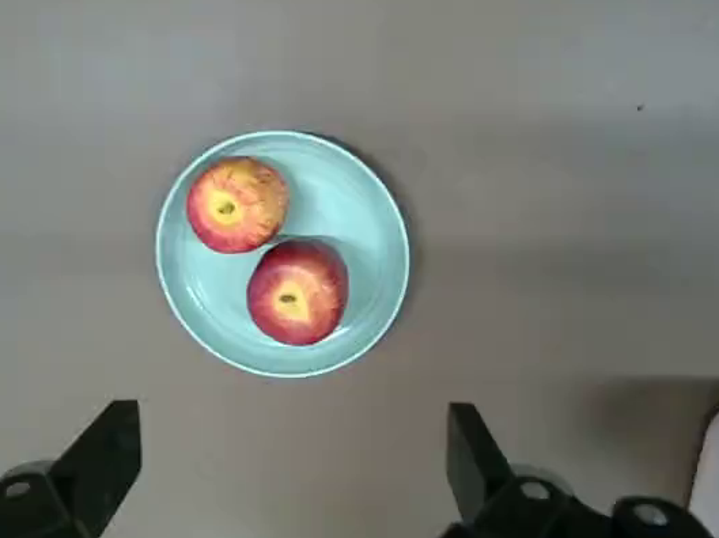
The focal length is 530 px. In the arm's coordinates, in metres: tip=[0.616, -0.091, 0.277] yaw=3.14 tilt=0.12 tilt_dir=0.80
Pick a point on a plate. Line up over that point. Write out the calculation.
Plate: pixel (341, 205)
Spot straight below the gripper: (349, 231)
Gap right in the image ≈ -0.005 m
Gap up in the image ≈ 0.021 m
Image right, in the arm's axes = (cos(yaw), sin(yaw)) = (cos(3.14), sin(3.14)) = (-1.000, 0.002)
Image up, in the arm's axes = (-sin(yaw), cos(yaw)) = (-0.002, -1.000)
Move = gap right × image right + gap up × image up = -0.005 × (-1.000, 0.002) + 0.021 × (-0.002, -1.000) = (0.005, -0.021) m
New position = tip + move = (0.616, -0.091) + (0.005, -0.021) = (0.621, -0.112) m
Distance to move = √(0.005² + (-0.021)²) = 0.022 m
Lined up to begin with (within 0.02 m)? 0.022 ≥ 0.02, so no
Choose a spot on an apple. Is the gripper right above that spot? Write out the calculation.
Apple: pixel (299, 283)
Spot straight below the gripper: (349, 231)
Gap right in the image ≈ -0.031 m
Gap up in the image ≈ -0.025 m
Image right, in the arm's axes = (cos(yaw), sin(yaw)) = (cos(3.14), sin(3.14)) = (-1.000, 0.002)
Image up, in the arm's axes = (-sin(yaw), cos(yaw)) = (-0.002, -1.000)
Move = gap right × image right + gap up × image up = -0.031 × (-1.000, 0.002) + (-0.025) × (-0.002, -1.000) = (0.031, 0.025) m
New position = tip + move = (0.616, -0.091) + (0.031, 0.025) = (0.647, -0.066) m
Distance to move = √(0.031² + 0.025²) = 0.040 m
Lined up (within 0.02 m)? 0.040 ≥ 0.02, so no
